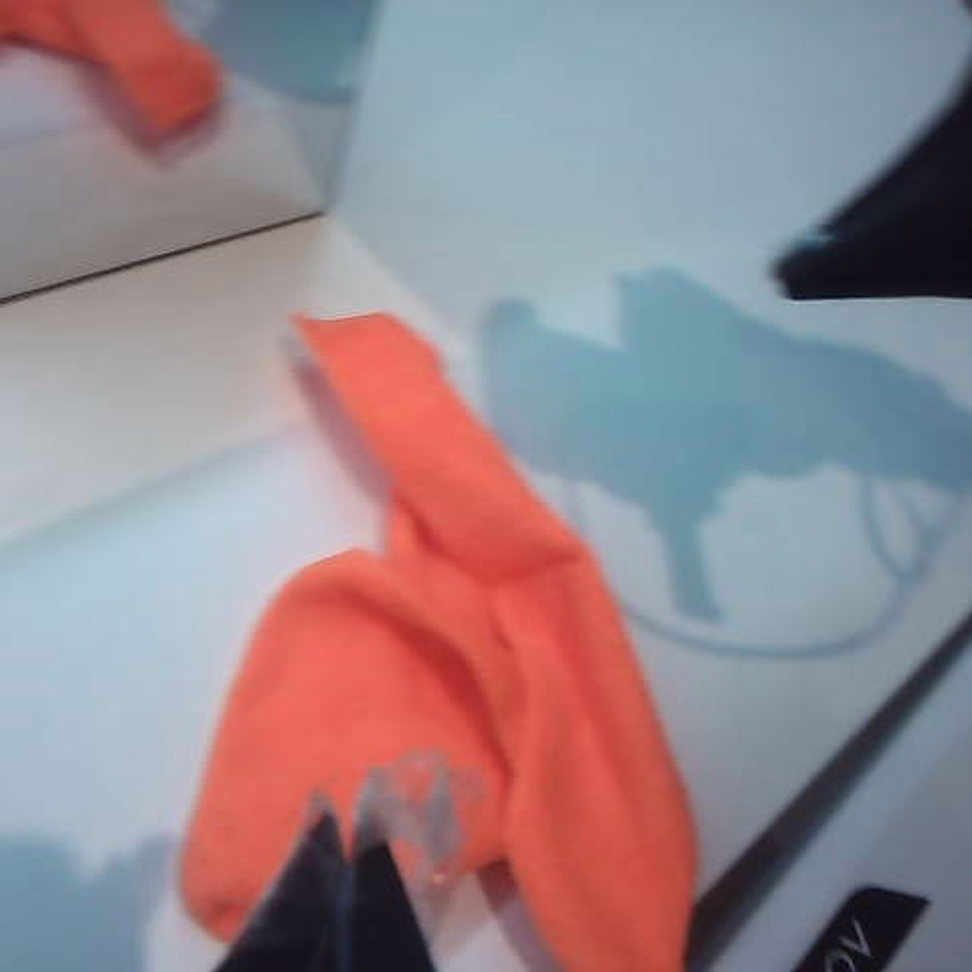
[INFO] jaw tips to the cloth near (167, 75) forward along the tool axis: 0.288 m
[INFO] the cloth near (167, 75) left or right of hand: left
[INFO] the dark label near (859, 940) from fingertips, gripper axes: right by 0.173 m, down by 0.249 m, forward by 0.166 m
